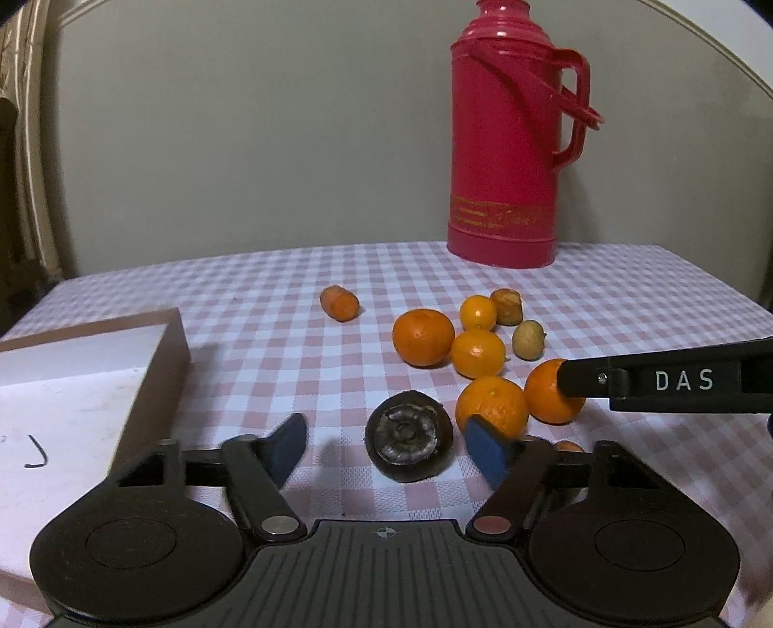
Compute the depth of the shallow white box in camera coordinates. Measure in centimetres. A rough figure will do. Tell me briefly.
It's roughly 20 centimetres from the lens.
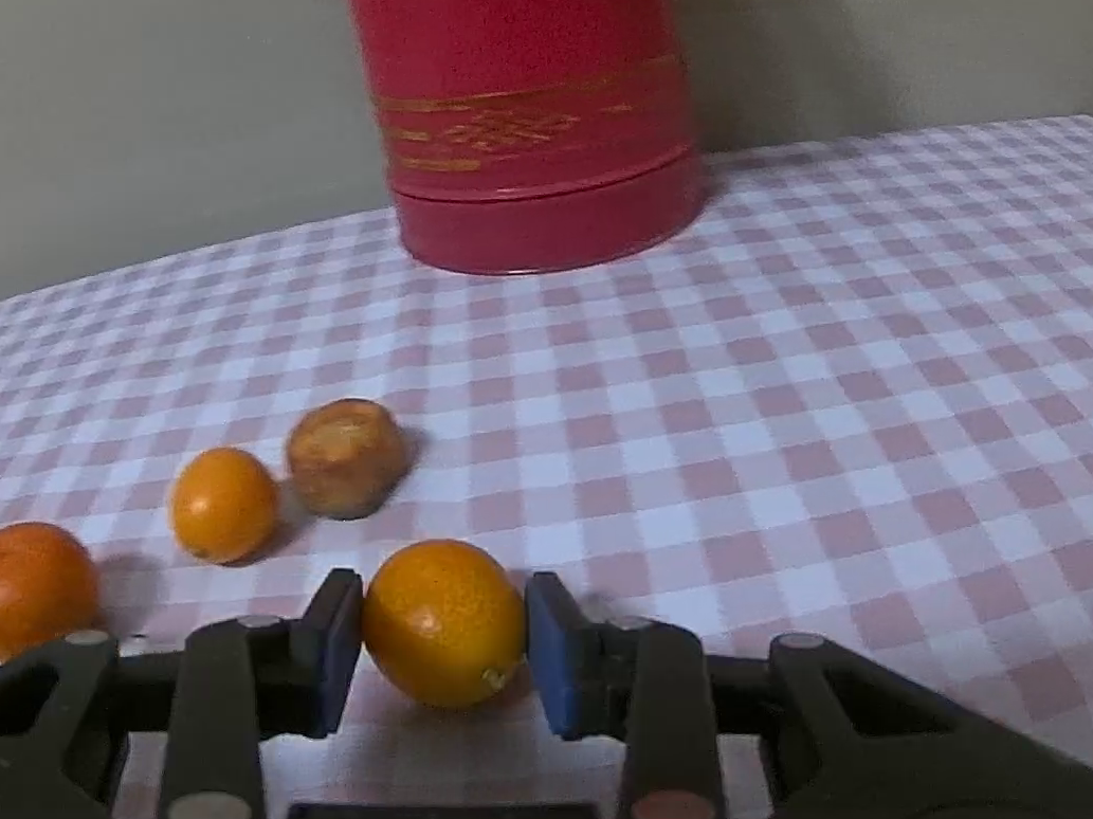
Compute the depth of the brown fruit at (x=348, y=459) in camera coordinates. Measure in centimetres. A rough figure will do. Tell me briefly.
It's roughly 21 centimetres from the lens.
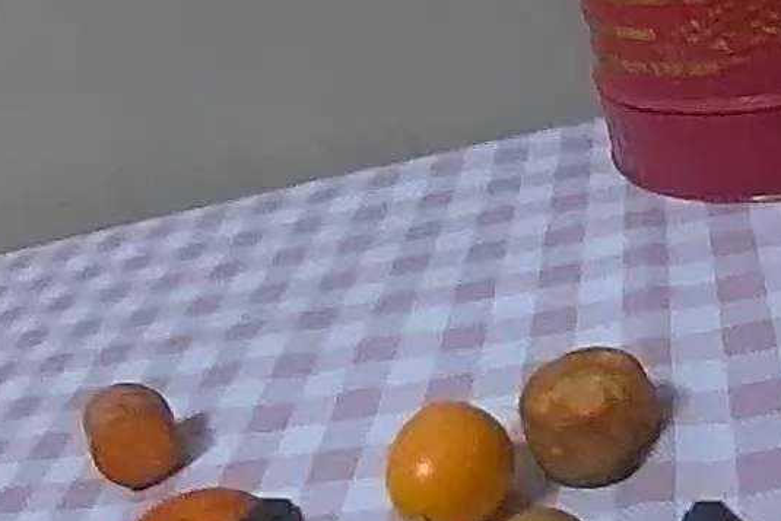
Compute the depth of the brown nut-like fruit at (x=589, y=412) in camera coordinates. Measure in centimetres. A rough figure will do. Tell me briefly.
It's roughly 25 centimetres from the lens.
